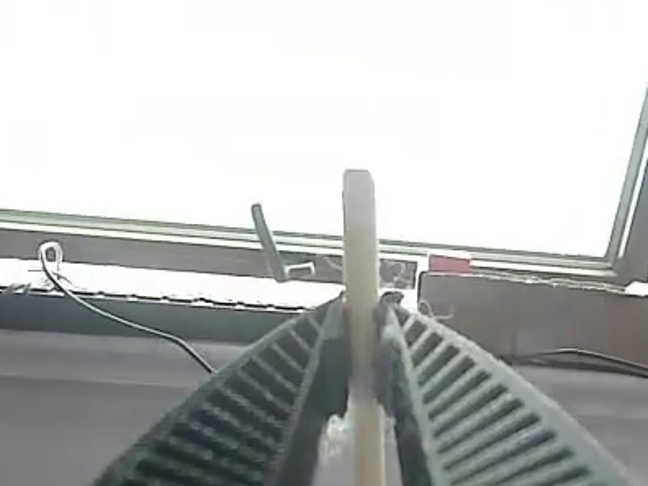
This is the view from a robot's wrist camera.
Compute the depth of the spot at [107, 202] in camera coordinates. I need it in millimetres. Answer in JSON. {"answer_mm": 902}
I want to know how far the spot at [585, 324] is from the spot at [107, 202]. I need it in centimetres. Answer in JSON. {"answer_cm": 61.1}
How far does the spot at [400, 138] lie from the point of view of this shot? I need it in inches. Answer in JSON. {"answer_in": 33.2}
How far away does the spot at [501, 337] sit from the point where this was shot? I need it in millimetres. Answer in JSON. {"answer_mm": 483}
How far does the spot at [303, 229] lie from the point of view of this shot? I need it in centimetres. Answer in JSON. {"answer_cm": 88.9}
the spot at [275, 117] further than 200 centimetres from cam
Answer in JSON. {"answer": false}
